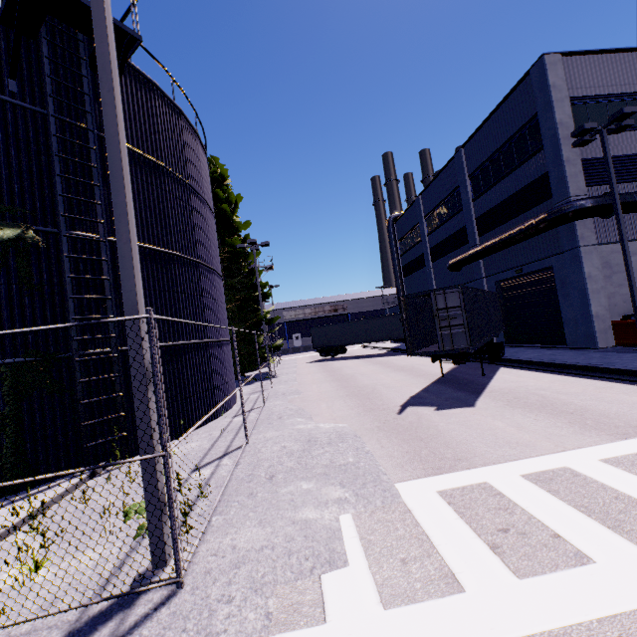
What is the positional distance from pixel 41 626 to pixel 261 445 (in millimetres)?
5040

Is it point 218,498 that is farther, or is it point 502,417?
point 502,417

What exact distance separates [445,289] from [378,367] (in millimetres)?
10570

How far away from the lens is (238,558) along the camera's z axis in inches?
155

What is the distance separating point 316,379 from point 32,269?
14.7 metres

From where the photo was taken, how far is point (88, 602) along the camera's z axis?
338 centimetres

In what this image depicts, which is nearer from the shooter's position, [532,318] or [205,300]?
[205,300]

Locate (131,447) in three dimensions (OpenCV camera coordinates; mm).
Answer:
(-5072, 3503, 8656)

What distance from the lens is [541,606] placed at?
287 cm

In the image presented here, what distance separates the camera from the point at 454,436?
7.22 metres

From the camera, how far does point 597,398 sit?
8.45 meters

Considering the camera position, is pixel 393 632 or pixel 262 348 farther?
pixel 262 348

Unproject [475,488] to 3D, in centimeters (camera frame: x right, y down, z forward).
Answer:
(244, 265, 496)

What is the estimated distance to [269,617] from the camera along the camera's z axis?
315cm

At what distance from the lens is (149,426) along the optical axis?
3889 mm

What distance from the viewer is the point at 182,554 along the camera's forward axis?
3.67 metres

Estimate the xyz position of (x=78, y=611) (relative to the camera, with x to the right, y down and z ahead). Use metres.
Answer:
(-2.59, 3.15, 3.43)

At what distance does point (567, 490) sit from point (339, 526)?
3309 mm

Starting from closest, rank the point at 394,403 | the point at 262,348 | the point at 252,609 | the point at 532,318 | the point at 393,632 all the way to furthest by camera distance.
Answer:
the point at 393,632
the point at 252,609
the point at 394,403
the point at 532,318
the point at 262,348

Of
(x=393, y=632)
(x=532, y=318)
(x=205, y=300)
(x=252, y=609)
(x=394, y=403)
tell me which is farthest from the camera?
(x=532, y=318)

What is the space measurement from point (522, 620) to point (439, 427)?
210 inches

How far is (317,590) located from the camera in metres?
3.40

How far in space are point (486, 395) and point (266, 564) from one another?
352 inches
